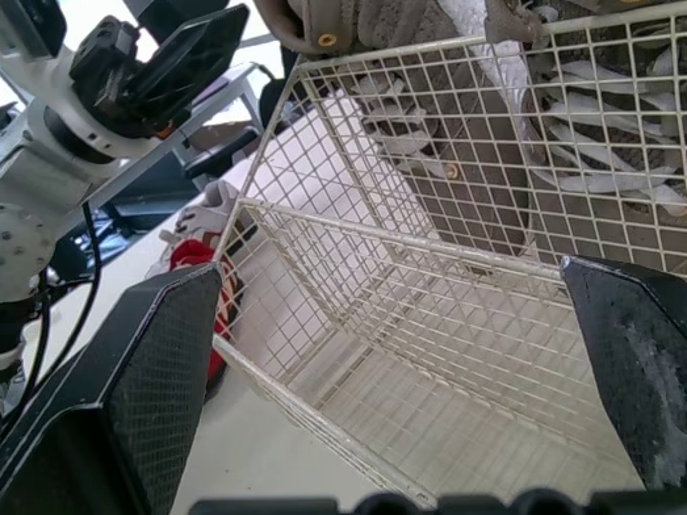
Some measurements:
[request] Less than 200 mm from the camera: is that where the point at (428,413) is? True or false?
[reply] False
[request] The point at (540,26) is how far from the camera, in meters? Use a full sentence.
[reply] In this image, the depth of the point at (540,26) is roughly 0.155 m.
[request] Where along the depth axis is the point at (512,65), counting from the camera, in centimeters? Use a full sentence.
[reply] The point at (512,65) has a depth from the camera of 19.6 cm.
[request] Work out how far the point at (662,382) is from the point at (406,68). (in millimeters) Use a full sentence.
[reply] Measured point to point, the point at (662,382) and the point at (406,68) are 198 mm apart.
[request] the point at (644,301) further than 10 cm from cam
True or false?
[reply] False
